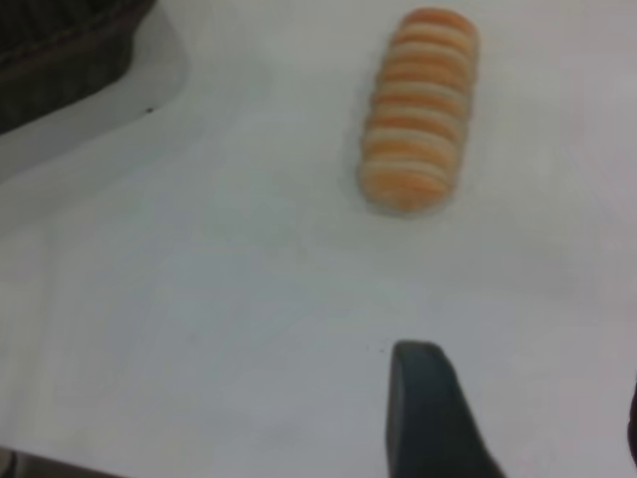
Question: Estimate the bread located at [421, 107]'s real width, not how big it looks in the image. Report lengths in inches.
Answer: Roughly 2.5in.

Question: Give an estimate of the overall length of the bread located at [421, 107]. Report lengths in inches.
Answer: Roughly 5.7in.

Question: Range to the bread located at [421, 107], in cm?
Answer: Roughly 46.2cm.

